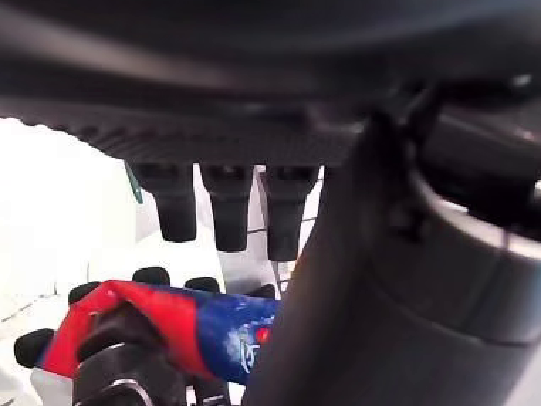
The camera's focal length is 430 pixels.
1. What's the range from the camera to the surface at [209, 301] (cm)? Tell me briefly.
Measured from the camera, the surface at [209, 301] is 15.1 cm away.
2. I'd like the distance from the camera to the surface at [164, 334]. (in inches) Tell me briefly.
The surface at [164, 334] has a depth from the camera of 5.8 in.
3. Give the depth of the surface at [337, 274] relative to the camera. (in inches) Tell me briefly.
The camera is separated from the surface at [337, 274] by 2.3 in.
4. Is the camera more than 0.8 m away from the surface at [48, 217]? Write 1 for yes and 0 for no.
0
